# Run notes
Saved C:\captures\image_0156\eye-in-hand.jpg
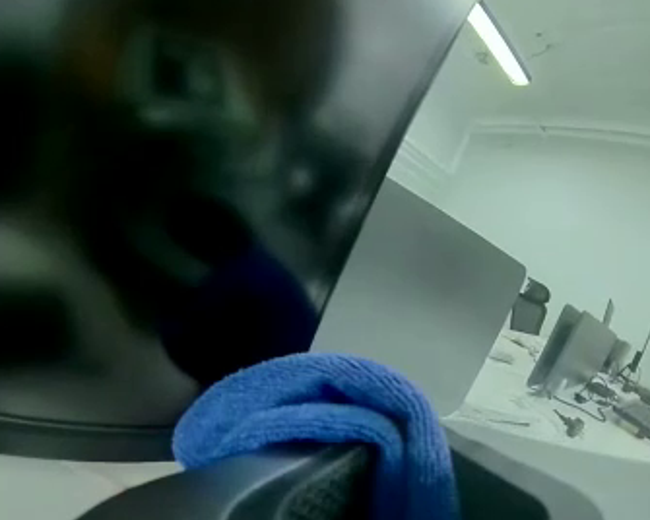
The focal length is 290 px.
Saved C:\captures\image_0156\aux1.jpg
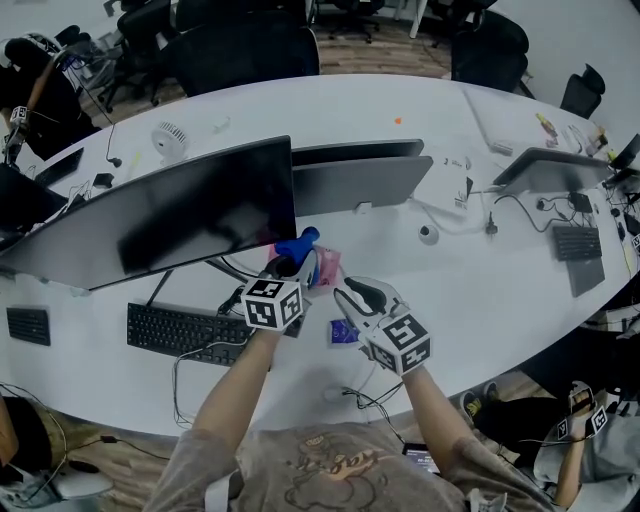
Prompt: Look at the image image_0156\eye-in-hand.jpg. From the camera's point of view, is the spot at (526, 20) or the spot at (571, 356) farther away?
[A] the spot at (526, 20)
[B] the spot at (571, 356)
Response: A

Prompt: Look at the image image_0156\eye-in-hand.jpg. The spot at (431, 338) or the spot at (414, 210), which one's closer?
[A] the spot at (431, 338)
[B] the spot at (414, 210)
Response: B

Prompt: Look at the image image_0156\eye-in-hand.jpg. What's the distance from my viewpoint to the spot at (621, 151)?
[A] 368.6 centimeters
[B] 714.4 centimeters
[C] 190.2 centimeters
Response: C

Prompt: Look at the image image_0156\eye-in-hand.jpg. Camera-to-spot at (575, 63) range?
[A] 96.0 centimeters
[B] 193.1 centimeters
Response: B

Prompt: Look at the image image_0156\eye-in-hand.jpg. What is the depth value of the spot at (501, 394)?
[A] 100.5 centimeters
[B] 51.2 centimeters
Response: B

